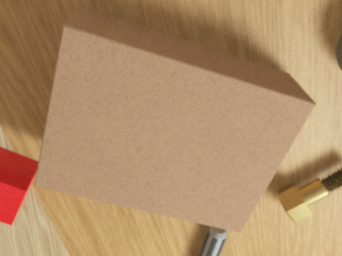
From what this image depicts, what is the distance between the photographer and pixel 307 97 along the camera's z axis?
255mm

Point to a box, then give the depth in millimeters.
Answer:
(164,122), 249 millimeters

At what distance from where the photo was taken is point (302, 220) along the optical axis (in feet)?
1.250

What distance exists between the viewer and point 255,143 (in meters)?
0.260

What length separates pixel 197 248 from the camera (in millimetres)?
396

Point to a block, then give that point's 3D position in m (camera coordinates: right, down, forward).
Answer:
[0, 184], at (-0.138, 0.046, 0.292)

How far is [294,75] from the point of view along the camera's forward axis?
0.300 meters

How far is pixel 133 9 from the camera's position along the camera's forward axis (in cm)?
27.0

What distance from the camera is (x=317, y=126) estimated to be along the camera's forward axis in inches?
12.80

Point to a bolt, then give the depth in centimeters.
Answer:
(313, 192), 33.3 centimeters
